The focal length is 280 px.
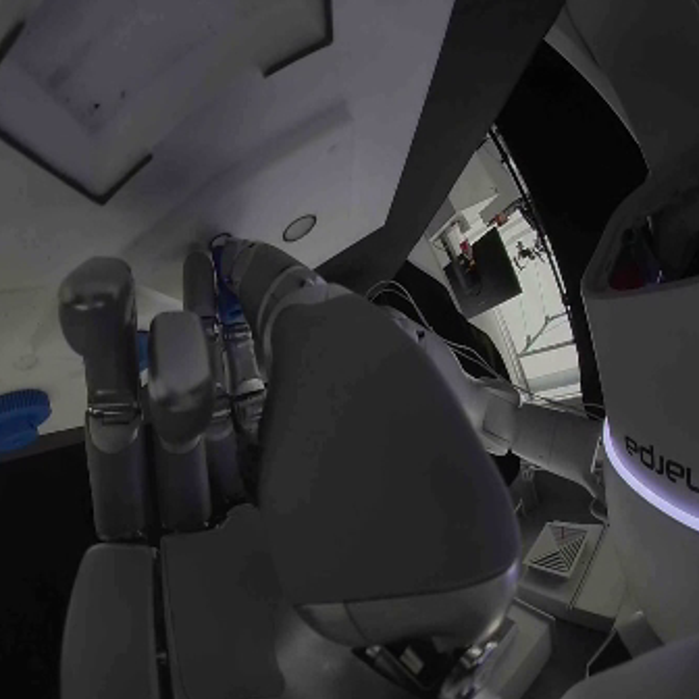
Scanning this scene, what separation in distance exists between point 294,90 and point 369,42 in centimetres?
3.1

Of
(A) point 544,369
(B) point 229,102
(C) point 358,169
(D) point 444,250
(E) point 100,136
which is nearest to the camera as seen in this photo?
(E) point 100,136

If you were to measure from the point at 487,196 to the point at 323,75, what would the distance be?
71.95 inches

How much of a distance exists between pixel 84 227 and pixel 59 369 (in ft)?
0.36

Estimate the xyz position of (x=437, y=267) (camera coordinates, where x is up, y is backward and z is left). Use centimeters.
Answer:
(40.0, -168.0, -55.4)

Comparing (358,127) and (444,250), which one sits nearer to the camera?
(358,127)

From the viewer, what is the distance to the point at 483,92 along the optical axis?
14.7 centimetres

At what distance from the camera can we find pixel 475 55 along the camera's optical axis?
10.9cm

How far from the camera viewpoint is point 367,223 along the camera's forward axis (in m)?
0.23

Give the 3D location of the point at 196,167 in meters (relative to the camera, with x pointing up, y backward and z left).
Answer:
(0.051, -0.079, 0.052)

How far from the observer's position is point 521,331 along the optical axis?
365.1 centimetres

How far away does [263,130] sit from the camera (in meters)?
0.08

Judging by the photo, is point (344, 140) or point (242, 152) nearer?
point (242, 152)

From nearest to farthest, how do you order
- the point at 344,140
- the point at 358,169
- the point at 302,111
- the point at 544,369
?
the point at 302,111, the point at 344,140, the point at 358,169, the point at 544,369

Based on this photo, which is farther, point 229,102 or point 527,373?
point 527,373

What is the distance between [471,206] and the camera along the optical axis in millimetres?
1508

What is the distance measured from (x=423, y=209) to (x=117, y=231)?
29.4cm

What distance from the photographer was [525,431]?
470 mm

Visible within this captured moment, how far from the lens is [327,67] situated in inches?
3.00

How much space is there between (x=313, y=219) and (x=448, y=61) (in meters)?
0.10

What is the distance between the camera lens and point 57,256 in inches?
2.46

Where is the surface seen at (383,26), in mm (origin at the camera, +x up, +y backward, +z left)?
(88, -72, -16)
